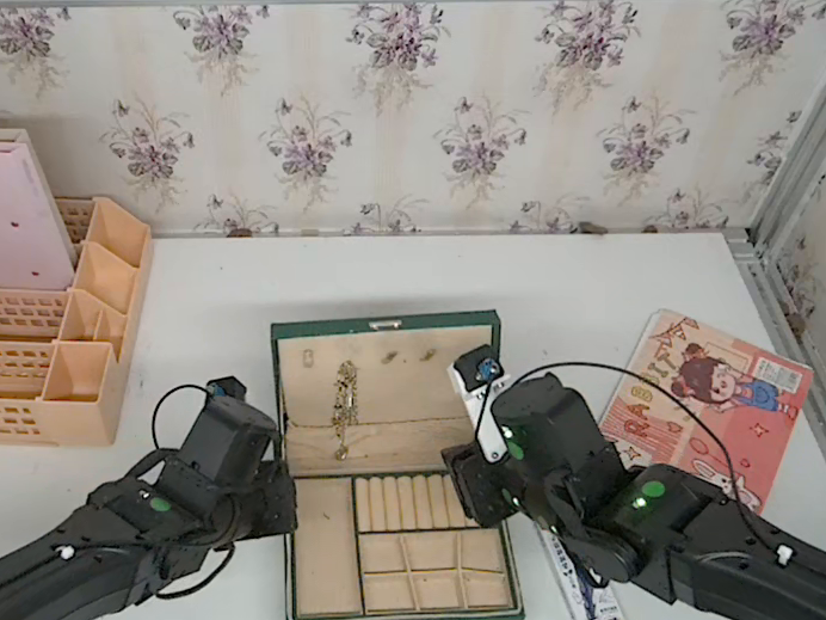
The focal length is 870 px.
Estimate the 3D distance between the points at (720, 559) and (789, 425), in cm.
58.3
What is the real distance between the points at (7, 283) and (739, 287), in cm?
95.6
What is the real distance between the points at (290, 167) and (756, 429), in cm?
67.0
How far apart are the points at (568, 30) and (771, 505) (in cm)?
59.5
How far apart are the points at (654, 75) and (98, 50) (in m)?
0.693
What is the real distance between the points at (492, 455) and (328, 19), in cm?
57.5
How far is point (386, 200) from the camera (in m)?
1.236
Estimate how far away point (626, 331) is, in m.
1.120
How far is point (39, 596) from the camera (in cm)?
51.6
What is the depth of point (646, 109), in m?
1.134
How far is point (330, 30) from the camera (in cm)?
105.2
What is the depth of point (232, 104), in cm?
112.0
